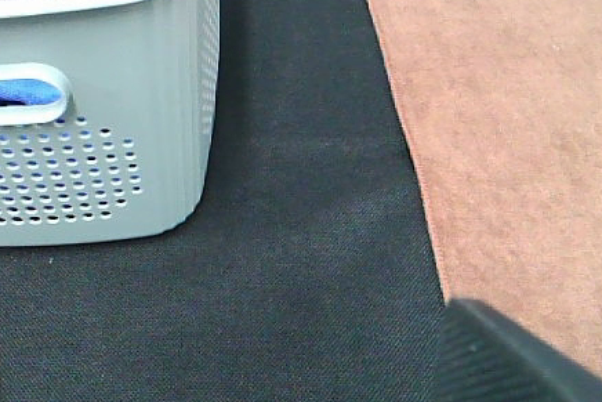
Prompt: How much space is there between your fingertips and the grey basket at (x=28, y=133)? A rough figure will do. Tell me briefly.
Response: 24 centimetres in a straight line.

